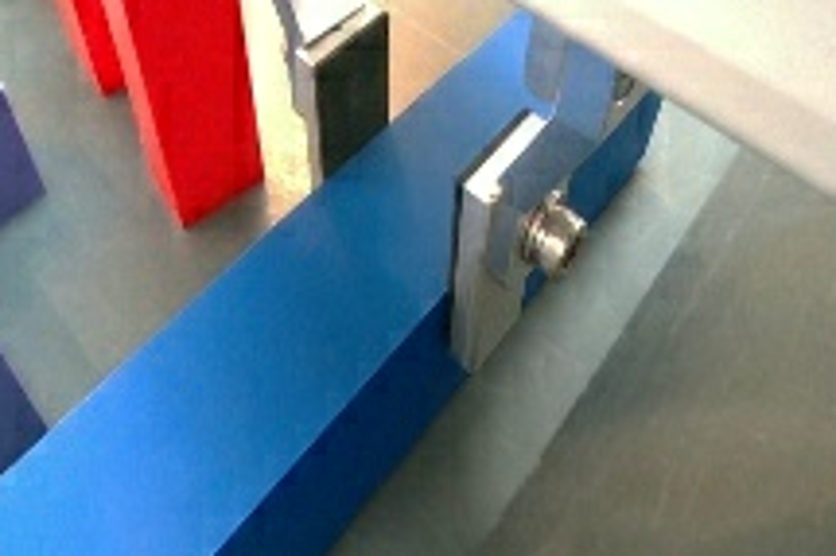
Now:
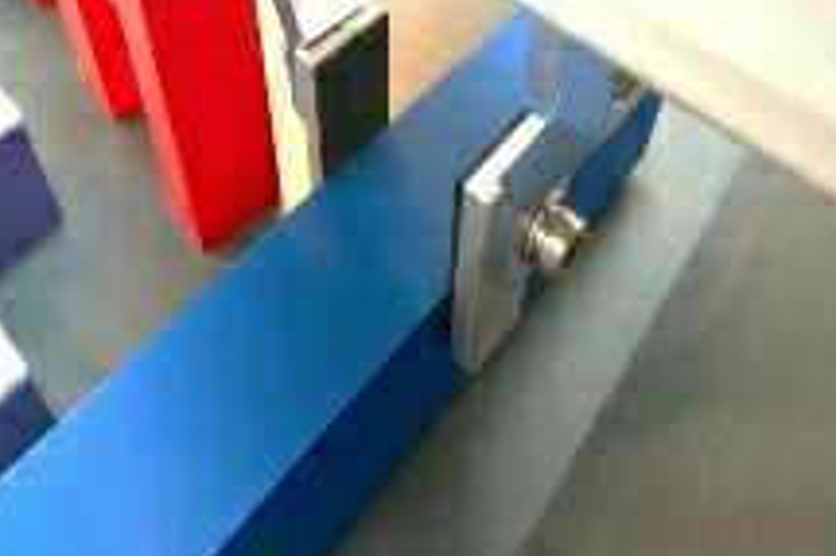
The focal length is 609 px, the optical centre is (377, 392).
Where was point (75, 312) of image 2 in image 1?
[52, 285]
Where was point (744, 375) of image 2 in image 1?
[716, 372]
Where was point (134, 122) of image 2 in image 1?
[121, 96]
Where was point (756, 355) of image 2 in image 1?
[729, 353]
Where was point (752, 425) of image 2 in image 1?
[719, 423]
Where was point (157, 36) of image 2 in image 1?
[132, 7]
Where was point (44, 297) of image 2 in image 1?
[22, 268]
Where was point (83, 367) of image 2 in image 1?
[57, 340]
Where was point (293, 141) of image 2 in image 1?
[279, 123]
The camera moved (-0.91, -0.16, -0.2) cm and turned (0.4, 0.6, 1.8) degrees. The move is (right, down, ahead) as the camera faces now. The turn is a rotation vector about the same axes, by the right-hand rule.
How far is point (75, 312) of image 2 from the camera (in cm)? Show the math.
Match in image 1: (52, 285)
Lens distortion: small, but non-square pixels can throw off triangulation
Estimated depth ≈ 18.0 cm
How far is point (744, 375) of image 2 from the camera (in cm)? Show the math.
Match in image 1: (716, 372)
Lens distortion: small
Without the rotation = (716, 372) rotated by (-0.4, -0.6, -1.8) degrees = (707, 366)
Disparity in x = 707 - 744 = -37 px
Pixels from centre = 707 - 377 = 330 px
Depth = (focal length · move right - pixels from centre · move ahead) / disparity = (609 · (-0.91) - 330 · (-0.2)) / (-37) = (-554.19 - (-66)) / (-37) = -488.19 / (-37) = 13.2 cm
